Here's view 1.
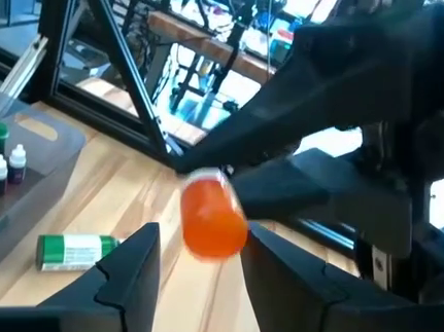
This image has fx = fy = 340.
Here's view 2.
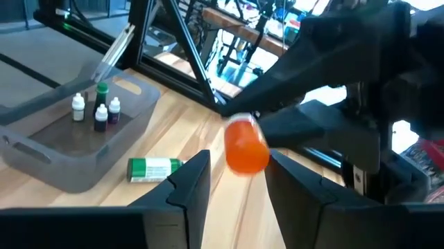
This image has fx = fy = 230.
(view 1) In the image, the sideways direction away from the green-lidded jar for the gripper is right.
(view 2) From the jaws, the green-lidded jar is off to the left as seen in the photo.
